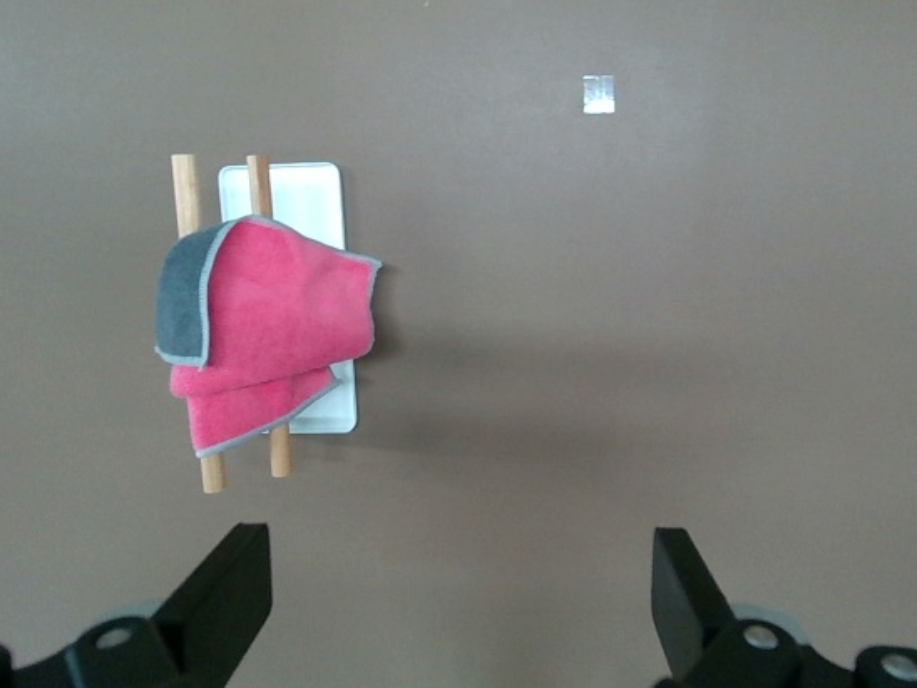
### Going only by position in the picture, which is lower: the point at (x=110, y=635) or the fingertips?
The point at (x=110, y=635).

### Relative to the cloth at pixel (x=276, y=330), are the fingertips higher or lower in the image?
Lower.

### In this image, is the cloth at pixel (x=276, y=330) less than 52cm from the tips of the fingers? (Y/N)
Y.

